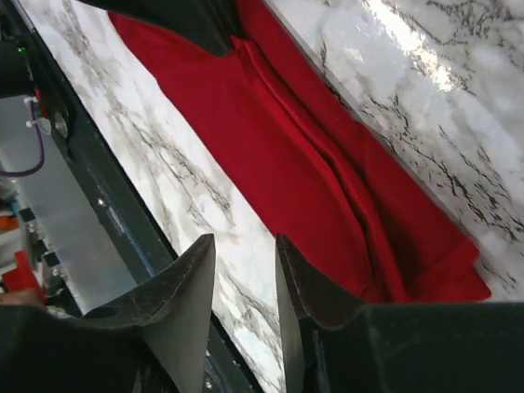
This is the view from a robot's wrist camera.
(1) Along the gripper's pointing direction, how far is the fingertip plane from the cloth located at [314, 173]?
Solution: About 43 mm
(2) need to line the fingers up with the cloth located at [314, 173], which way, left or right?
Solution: Right
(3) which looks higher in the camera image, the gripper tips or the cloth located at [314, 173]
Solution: The cloth located at [314, 173]
